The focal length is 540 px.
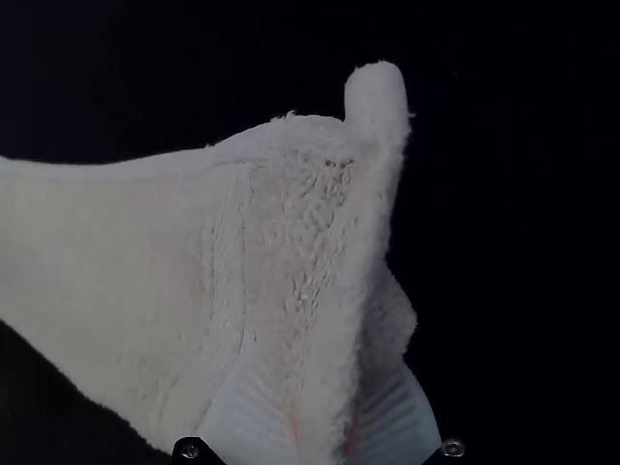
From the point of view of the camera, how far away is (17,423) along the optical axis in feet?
0.82

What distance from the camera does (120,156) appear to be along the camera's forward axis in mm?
276

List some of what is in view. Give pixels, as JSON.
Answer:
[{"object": "towel", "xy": [115, 262]}]

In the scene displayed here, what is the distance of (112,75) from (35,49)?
0.15 metres

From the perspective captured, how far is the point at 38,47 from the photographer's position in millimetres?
373

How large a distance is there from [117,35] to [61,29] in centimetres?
9.7

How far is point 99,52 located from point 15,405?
0.786 ft

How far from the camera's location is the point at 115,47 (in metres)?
0.31

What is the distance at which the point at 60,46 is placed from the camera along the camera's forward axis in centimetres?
35.2

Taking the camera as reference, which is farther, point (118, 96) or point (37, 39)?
point (37, 39)

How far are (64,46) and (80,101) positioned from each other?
0.08 meters

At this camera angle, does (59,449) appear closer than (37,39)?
Yes

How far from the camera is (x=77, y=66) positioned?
0.33 m

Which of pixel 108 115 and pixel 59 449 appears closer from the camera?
pixel 59 449

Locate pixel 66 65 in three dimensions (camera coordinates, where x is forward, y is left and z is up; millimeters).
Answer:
(336, 187, 132)

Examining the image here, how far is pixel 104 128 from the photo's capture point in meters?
0.29

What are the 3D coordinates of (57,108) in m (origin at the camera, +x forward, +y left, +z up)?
(0.322, 0.181, 0.093)

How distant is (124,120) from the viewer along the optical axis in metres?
0.28
